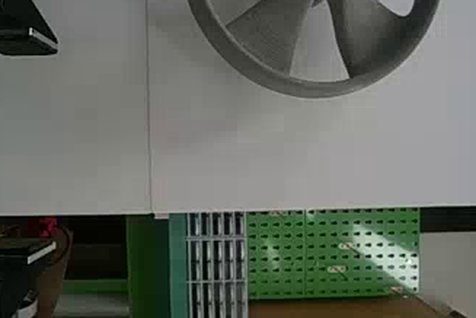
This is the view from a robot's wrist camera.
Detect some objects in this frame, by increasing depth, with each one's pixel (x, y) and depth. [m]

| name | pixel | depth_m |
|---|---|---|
| gray metal grate | [217, 280] | 1.163 |
| green perforated panel | [312, 253] | 1.318 |

